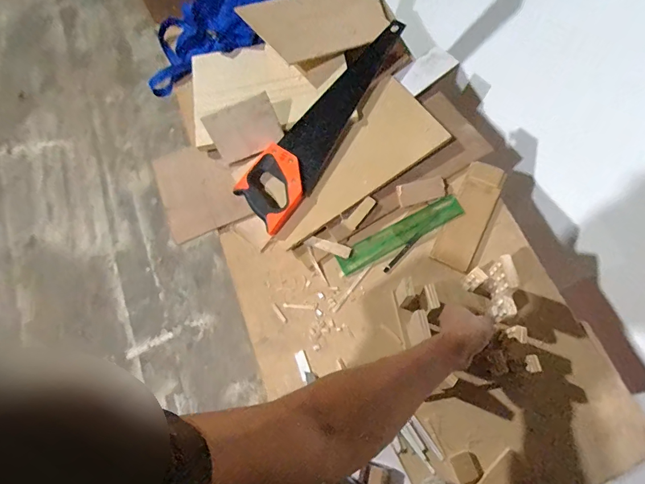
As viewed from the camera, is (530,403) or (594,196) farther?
(594,196)

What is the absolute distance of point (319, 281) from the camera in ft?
2.28

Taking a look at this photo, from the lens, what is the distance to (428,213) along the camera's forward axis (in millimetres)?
711

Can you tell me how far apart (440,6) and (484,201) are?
0.80 metres

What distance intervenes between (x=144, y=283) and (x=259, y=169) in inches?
41.72

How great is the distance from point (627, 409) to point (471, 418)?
9.64 inches

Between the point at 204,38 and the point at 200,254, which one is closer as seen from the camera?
the point at 204,38

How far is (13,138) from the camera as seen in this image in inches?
67.34

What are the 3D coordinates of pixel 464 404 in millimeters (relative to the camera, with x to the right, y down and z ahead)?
(230, 262, 605)

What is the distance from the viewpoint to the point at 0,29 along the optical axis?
4.916 ft

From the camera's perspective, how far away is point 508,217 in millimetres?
703

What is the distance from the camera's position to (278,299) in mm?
693

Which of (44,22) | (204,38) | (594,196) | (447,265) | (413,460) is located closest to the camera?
(413,460)

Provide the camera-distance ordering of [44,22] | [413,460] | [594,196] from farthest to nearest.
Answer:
[44,22] > [594,196] > [413,460]

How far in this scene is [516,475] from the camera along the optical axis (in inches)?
21.83

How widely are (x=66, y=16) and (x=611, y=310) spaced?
80.92 inches

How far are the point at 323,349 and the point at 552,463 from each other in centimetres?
39.0

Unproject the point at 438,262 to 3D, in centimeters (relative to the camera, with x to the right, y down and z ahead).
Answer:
(21.0, 3.7, 68.0)

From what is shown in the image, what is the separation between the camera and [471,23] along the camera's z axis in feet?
3.62

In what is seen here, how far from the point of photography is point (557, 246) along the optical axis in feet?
3.15

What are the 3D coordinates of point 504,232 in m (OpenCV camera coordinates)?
(0.338, -0.019, 0.692)

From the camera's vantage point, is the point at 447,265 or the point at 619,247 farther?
the point at 619,247

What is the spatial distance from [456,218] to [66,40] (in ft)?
5.37
